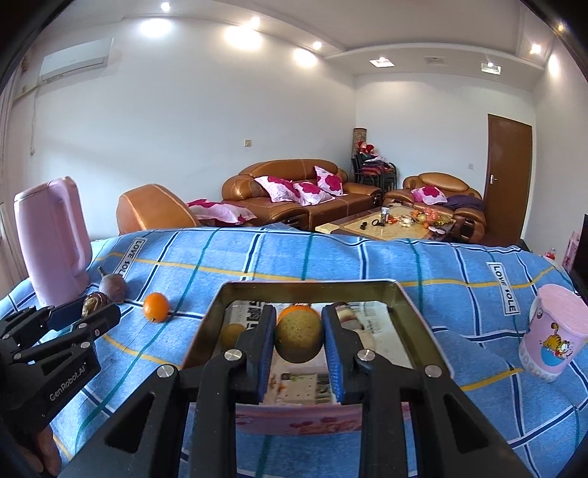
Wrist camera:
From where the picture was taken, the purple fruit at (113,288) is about 24.5cm away.
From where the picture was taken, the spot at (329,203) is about 244.9cm away.
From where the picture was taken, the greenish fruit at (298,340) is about 10.1cm away.
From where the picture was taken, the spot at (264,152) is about 266.3cm away.
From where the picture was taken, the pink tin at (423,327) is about 17.0cm away.
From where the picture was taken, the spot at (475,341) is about 19.0cm away.
